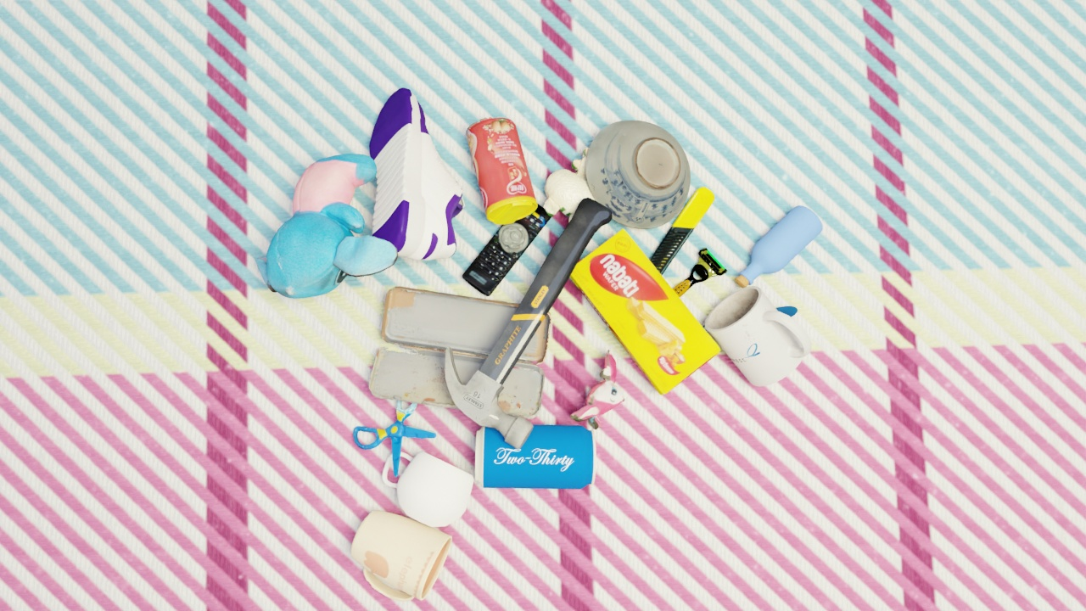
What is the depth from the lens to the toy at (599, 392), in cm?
98.9
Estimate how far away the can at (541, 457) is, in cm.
97.2
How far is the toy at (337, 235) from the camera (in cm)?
94.1
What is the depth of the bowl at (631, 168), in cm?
100.0
